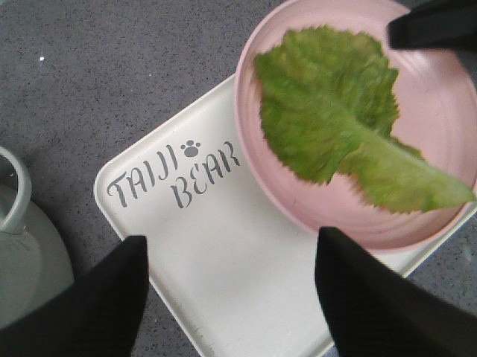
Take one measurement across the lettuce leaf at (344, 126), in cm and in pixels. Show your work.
Physical size ≈ 15.5 cm
Endpoints: (286, 33), (397, 211)
Size in the image = √((397 − 286)² + (211 − 33)²) = 210 px
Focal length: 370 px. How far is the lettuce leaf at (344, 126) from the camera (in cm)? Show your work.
Distance = focal length × physical size / size in the image = 370 × 15.5 / 210 = 27.3 cm
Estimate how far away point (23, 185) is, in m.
0.260
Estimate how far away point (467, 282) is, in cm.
34.4
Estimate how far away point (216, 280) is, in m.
0.347
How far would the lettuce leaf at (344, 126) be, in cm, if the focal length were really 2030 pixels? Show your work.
Distance = focal length × physical size / size in the image = 2030 × 15.5 / 210 = 149.8 cm
